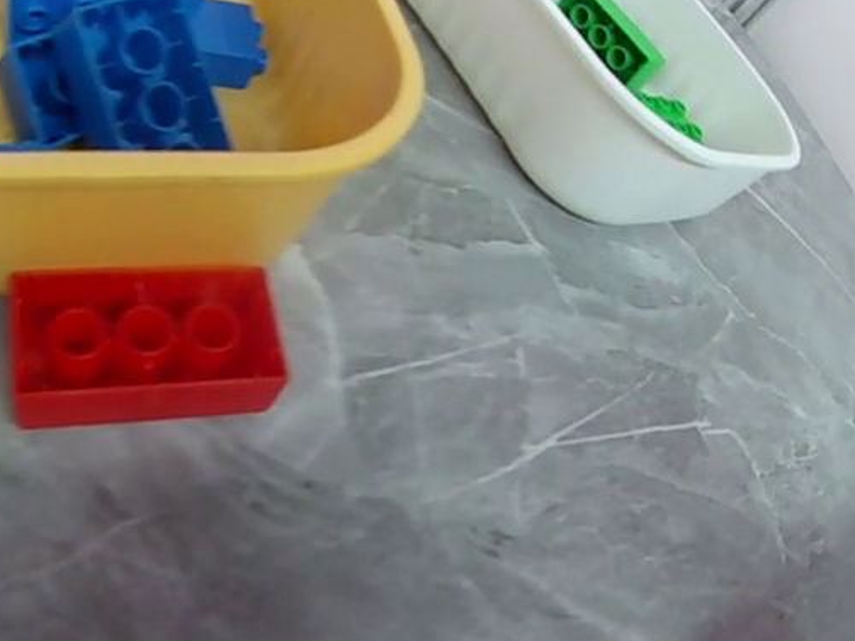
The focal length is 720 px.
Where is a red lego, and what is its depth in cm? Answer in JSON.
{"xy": [111, 344], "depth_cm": 15.6}
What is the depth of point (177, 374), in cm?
16.2
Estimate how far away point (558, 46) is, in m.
0.223
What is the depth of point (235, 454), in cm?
17.6
